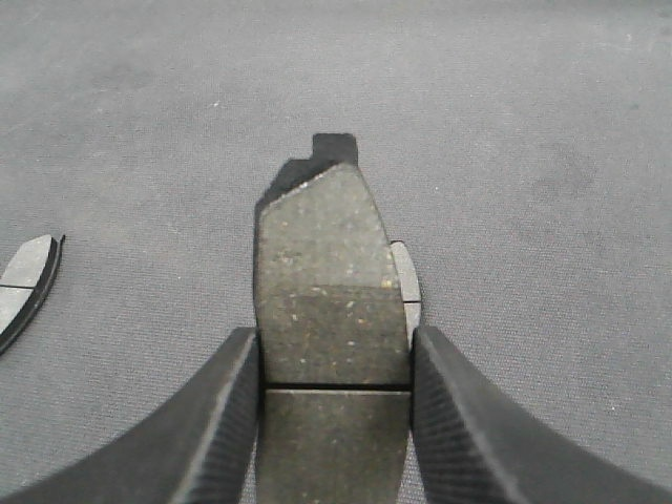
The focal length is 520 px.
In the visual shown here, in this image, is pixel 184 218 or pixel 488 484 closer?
pixel 488 484

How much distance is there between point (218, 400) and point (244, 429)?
19 millimetres

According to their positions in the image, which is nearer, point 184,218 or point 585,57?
point 184,218

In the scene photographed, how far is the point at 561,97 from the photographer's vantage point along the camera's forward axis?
0.461m

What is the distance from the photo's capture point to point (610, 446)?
28.7 cm

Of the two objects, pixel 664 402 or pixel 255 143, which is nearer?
pixel 664 402

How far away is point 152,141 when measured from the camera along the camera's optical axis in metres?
0.484

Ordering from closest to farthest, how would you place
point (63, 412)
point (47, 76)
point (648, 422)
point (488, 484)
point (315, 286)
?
point (488, 484) → point (315, 286) → point (648, 422) → point (63, 412) → point (47, 76)

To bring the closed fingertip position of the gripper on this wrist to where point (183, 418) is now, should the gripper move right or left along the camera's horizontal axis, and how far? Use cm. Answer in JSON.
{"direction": "left", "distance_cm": 2.3}

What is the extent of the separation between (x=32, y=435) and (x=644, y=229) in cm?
42.9

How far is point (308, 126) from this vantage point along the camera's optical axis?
474mm

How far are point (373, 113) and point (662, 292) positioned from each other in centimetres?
26.7

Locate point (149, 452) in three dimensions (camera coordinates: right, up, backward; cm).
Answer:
(-2.5, -2.9, -7.0)

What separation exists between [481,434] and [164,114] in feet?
1.605

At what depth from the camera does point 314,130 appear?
0.469 meters

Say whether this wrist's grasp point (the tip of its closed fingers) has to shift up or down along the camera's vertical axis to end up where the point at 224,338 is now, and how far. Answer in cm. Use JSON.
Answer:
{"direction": "down", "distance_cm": 4.0}

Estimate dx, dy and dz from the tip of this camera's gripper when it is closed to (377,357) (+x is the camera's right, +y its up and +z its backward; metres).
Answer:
(0.010, 0.003, 0.004)

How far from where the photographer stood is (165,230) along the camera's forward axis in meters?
0.416

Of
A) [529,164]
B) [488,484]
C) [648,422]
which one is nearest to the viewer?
[488,484]

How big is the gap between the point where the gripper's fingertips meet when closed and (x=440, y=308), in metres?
0.239

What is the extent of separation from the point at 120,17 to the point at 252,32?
0.178 m

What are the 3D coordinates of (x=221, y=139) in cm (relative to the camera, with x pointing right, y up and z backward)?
(-10.3, 8.8, -47.5)

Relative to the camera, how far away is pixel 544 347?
0.324m

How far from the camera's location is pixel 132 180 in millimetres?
456

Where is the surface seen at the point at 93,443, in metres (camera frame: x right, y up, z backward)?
(-0.146, -0.127, -0.320)

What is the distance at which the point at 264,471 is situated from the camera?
0.381 ft

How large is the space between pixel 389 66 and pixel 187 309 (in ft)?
1.007
